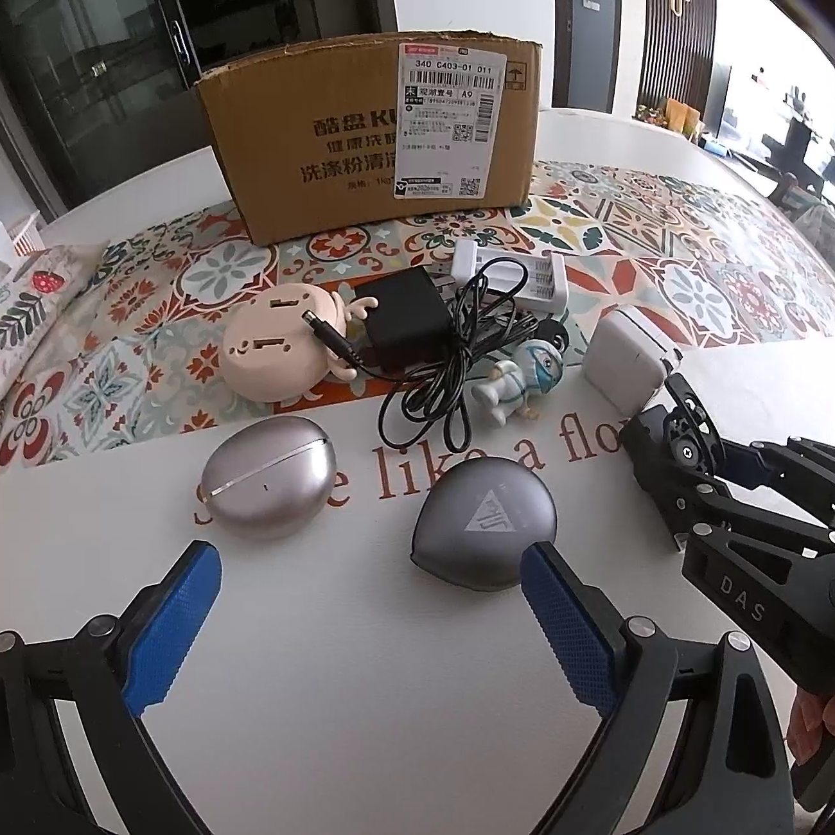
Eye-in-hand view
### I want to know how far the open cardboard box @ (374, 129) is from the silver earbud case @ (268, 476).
around 23.9 centimetres

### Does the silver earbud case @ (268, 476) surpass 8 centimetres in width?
no

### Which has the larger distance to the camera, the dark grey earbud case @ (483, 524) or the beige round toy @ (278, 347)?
the beige round toy

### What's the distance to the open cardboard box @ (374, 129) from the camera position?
around 21.2 centimetres

